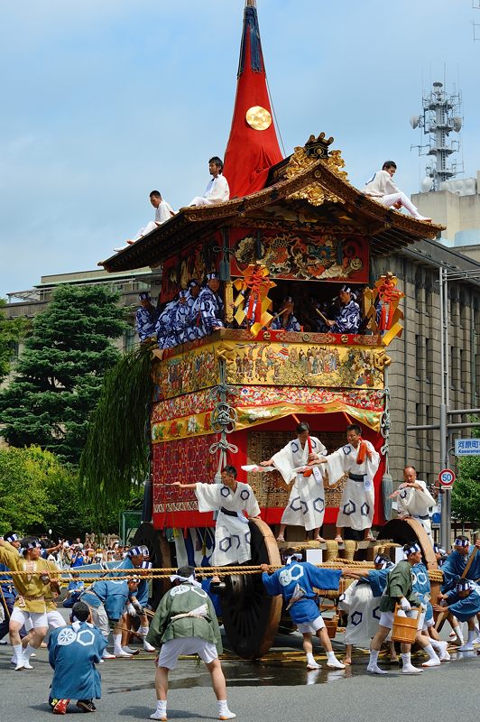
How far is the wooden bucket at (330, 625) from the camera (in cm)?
1600.0
